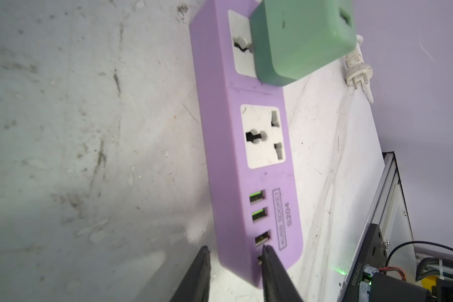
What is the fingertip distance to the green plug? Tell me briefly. 4.3 inches from the fingertips.
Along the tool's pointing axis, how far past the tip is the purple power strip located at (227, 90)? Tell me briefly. Looks like 1.5 inches.
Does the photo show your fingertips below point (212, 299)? No.
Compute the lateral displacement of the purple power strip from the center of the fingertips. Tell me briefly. Around 0.2 inches to the left.
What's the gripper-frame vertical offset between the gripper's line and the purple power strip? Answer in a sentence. Jog 2.9 inches up.
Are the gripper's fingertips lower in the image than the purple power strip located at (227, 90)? Yes.
